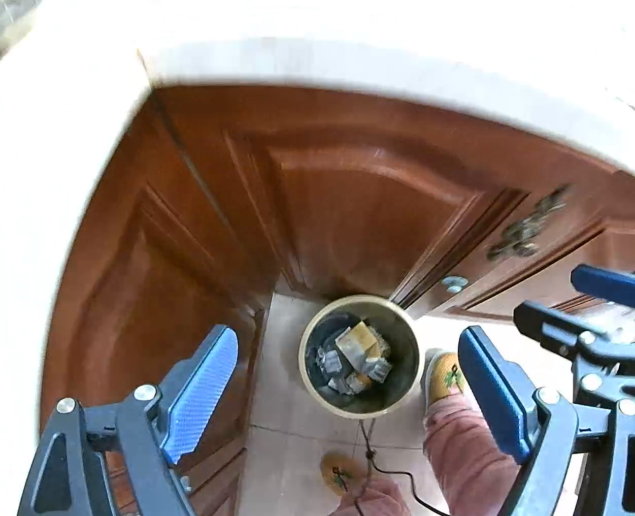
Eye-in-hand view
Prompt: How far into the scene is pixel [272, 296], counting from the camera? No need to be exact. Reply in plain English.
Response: Approximately 829 mm.

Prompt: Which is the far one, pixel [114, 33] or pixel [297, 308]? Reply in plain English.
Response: Pixel [297, 308], it's more distant.

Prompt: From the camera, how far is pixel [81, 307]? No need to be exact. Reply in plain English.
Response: Around 170 mm.

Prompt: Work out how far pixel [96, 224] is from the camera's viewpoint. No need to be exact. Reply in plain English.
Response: I'd estimate 176 mm.

